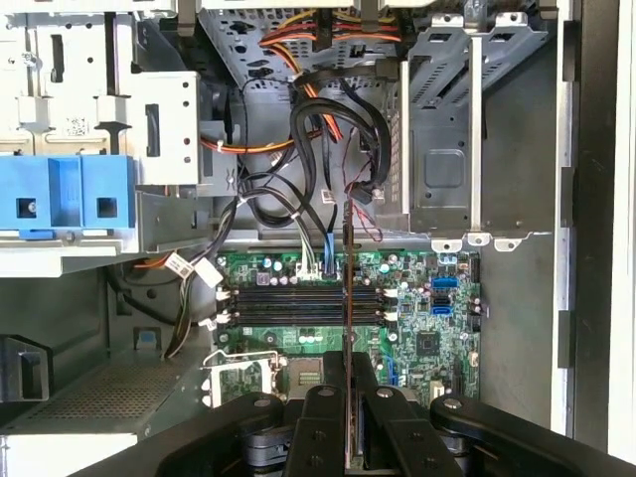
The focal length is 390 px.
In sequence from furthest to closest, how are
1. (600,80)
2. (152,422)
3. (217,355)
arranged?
(217,355) > (152,422) > (600,80)

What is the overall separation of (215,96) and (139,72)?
10.6 cm

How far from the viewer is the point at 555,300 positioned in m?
0.210

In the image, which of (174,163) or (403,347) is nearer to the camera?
(174,163)

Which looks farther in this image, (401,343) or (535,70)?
(401,343)

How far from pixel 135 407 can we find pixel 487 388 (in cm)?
28.9

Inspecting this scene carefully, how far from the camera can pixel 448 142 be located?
0.368 meters

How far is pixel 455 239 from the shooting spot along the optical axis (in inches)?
8.54

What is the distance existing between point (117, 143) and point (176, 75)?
0.161 ft

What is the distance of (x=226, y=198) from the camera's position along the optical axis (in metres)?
0.366

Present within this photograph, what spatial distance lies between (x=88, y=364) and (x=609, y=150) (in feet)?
1.336

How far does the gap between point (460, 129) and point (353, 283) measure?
0.576 ft

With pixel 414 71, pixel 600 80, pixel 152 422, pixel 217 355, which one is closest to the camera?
pixel 600 80

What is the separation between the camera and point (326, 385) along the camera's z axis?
122 mm

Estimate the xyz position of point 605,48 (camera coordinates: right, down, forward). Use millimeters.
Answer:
(145, -98, 196)

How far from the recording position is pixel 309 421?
3.77 inches

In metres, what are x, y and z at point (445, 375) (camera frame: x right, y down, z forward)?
(0.118, 0.123, 0.363)

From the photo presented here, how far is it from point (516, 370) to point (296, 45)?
0.946 feet

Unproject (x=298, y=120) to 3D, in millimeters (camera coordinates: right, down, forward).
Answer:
(-14, -85, 272)

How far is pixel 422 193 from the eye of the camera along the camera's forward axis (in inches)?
14.59

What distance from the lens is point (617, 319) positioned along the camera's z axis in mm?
204

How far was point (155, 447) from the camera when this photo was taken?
0.285 feet
